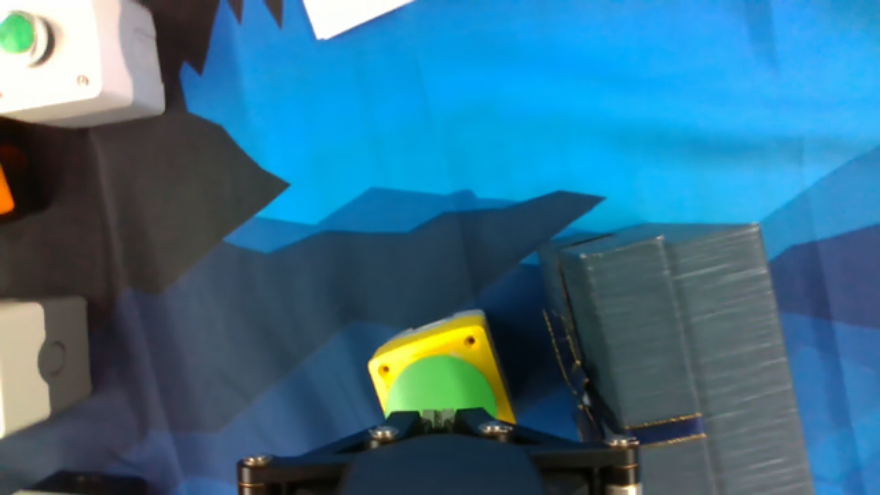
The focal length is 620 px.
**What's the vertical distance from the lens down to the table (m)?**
About 0.411 metres

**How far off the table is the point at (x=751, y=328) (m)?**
About 0.143 metres

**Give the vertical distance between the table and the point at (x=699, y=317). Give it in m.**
About 0.145 metres

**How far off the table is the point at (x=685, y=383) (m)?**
About 0.150 metres

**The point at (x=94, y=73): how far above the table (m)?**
About 0.070 metres

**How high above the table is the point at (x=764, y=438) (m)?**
About 0.143 metres

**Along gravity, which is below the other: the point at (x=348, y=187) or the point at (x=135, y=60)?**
The point at (x=348, y=187)

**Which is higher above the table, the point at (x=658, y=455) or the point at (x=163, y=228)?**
The point at (x=658, y=455)

